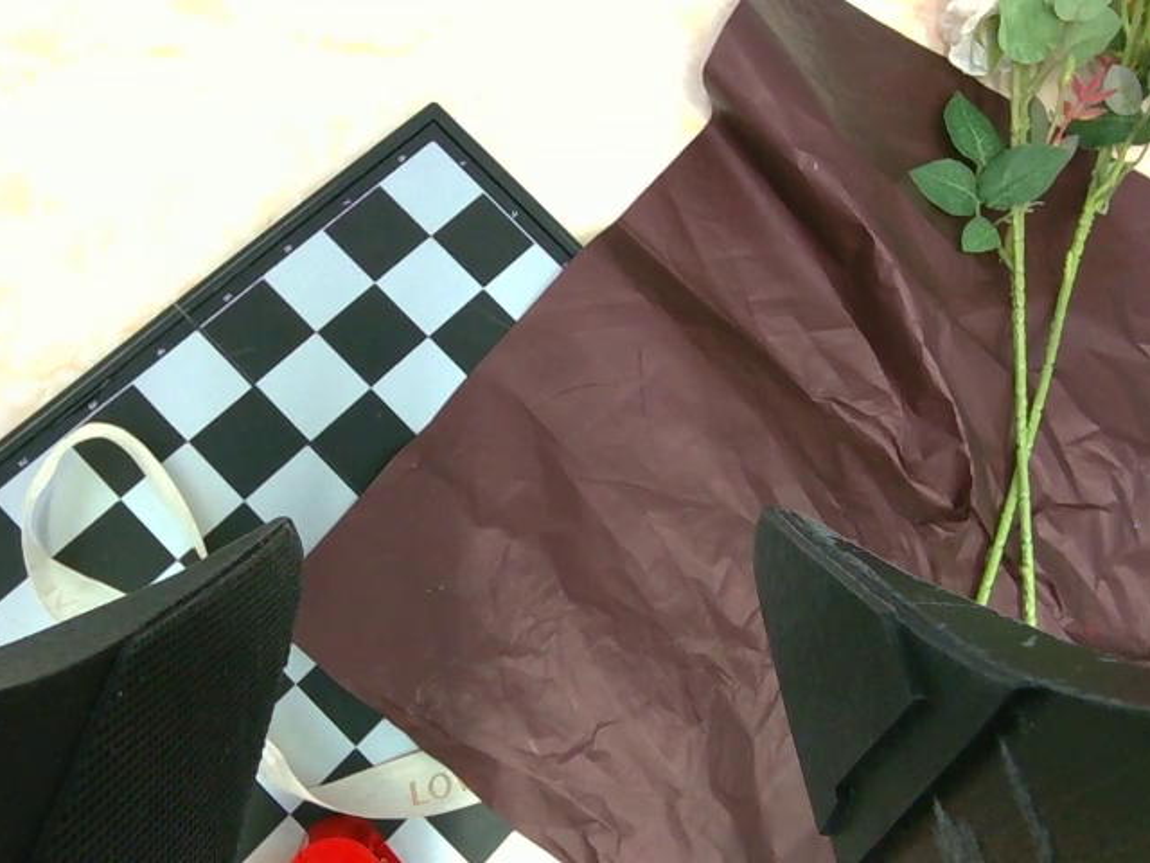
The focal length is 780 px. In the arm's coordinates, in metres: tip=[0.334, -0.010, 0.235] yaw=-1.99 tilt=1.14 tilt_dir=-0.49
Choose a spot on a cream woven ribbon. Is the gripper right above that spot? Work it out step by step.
Cream woven ribbon: at (399, 790)
Going straight down, the gripper lands at: (471, 592)
Gap right in the image ≈ -0.027 m
Gap up in the image ≈ -0.079 m
Image right, in the arm's axes = (cos(yaw), sin(yaw)) = (cos(-1.99), sin(-1.99)) = (-0.407, -0.913)
Image up, in the arm's axes = (-sin(yaw), cos(yaw)) = (0.913, -0.407)
Move = gap right · image right + gap up · image up = -0.027 · (-0.407, -0.913) + (-0.079) · (0.913, -0.407) = (-0.061, 0.057) m
Goal = tip + move = (0.334, -0.010) + (-0.061, 0.057) = (0.273, 0.047) m
Length of the move = √((-0.061)² + 0.057²) = 0.083 m
Lined up (within 0.02 m)? 0.083 ≥ 0.02, so no
